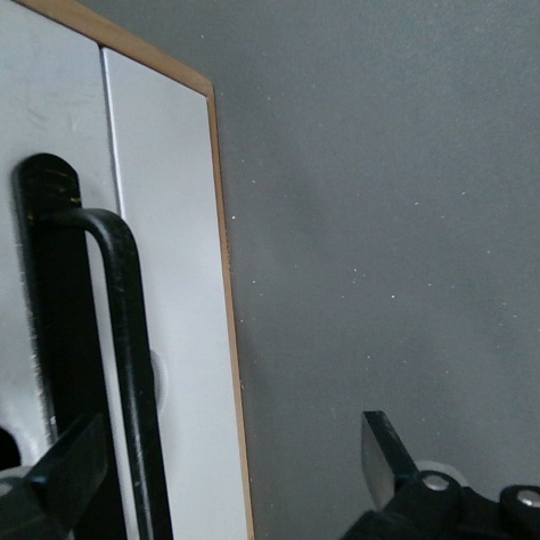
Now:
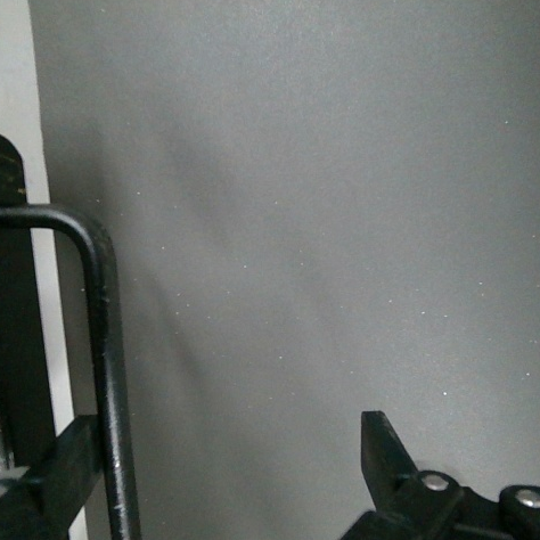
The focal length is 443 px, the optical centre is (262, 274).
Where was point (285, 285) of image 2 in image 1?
out of view
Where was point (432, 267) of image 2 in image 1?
out of view
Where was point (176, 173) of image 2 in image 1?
[511, 172]
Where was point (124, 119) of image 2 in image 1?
[454, 117]
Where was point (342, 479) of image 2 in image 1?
out of view
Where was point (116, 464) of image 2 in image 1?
moved
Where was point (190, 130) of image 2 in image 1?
[533, 122]
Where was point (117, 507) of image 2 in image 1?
moved
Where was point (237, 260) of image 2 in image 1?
out of view
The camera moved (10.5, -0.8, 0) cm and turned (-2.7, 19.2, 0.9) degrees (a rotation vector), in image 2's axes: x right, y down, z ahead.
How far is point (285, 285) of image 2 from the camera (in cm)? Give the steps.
Match in image 1: out of view, so can't triangulate
Depth by eye ~ 28.9 cm
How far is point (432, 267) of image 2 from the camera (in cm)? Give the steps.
Match in image 1: out of view, so can't triangulate
Depth by eye ~ 28.6 cm
